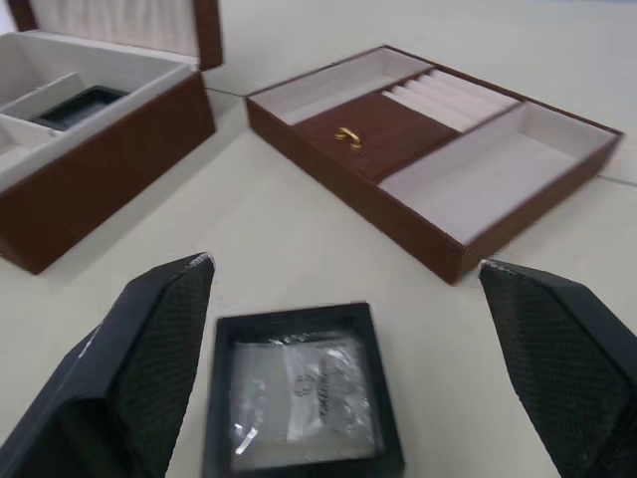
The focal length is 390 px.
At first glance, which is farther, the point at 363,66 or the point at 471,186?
the point at 363,66

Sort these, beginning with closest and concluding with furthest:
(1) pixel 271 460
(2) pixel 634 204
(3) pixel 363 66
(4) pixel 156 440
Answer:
(4) pixel 156 440
(1) pixel 271 460
(2) pixel 634 204
(3) pixel 363 66

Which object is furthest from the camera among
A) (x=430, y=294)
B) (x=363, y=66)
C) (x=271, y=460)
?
(x=363, y=66)

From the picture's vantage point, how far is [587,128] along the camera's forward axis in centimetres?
24.5

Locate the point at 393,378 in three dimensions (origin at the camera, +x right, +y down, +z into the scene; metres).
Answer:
(0.032, 0.059, 0.163)

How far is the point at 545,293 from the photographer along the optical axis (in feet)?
0.247

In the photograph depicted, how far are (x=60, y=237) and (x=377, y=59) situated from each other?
0.295 meters

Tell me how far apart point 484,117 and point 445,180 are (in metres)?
0.055

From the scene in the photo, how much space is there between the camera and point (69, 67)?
355mm

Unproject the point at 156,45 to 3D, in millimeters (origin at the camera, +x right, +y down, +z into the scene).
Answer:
(-135, -162, 325)

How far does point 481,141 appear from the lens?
0.864 ft

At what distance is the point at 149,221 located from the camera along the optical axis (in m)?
0.246

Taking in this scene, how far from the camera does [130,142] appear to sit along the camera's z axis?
0.820 ft

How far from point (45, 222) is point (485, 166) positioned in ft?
0.899

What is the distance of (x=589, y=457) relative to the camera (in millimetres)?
65

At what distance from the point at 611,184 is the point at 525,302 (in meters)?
0.220

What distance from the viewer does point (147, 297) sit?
0.070 meters

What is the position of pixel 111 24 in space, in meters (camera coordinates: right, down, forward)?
(-0.178, -0.186, 0.335)

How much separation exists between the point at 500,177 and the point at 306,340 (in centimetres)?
17.3

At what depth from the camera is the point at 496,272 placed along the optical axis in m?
0.095

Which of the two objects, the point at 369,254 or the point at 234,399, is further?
the point at 369,254

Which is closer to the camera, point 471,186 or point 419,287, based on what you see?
point 419,287

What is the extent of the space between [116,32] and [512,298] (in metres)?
0.385
